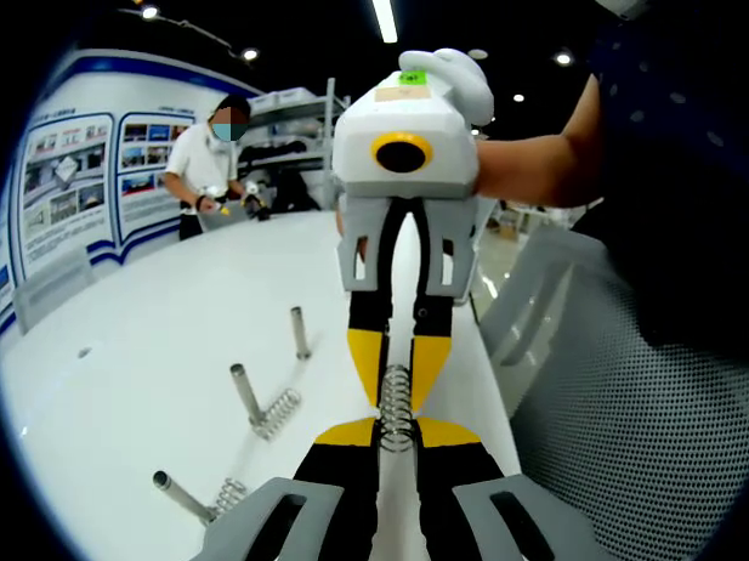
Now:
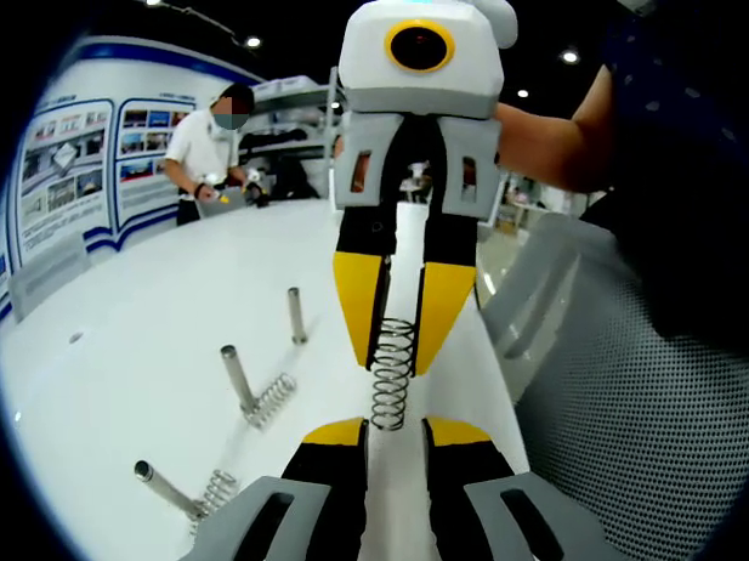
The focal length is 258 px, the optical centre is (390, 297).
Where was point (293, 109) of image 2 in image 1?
[291, 121]
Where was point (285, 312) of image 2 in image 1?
[289, 330]
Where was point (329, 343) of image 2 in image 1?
[331, 356]
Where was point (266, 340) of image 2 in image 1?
[271, 356]
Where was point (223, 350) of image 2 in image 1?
[232, 369]
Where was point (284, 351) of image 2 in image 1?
[289, 367]
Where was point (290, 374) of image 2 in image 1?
[295, 389]
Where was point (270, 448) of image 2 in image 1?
[277, 457]
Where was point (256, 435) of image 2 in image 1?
[264, 446]
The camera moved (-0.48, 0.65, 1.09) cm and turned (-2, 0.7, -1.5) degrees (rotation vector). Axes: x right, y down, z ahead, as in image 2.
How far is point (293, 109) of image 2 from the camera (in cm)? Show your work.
Match in image 1: (291, 121)
Lens distortion: too large to triangulate
Depth: about 210.9 cm
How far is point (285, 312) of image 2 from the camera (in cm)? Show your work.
Match in image 1: (289, 330)
Lens distortion: small
Corrected for the turn = (289, 330) rotated by (2, -0.7, 1.5) degrees = (285, 318)
Disparity in y = 318 - 312 = 6 px, too small to triangulate
Depth: about 29.7 cm
